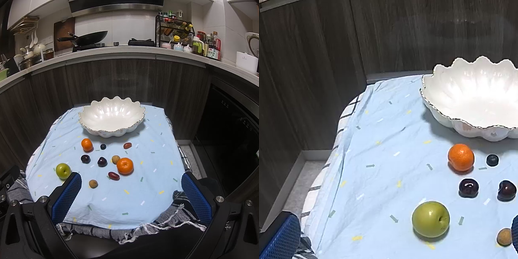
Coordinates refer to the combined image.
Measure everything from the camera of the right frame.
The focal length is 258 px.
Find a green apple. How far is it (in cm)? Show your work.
Pixel: (431, 219)
Endpoints: (412, 224), (449, 216)
Span in the image = √((449 - 412)² + (224 - 216)²) = 38 px
True span ≈ 4.9 cm
Distance from the camera = focal length · true span / span in the image = 258 · 4.9 / 38 = 33.3 cm
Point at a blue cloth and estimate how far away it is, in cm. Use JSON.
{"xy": [383, 257], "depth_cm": 30.9}
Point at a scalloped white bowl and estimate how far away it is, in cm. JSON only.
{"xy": [488, 107], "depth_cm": 54.7}
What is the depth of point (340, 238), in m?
0.33
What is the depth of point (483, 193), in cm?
37.5
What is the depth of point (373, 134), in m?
0.51
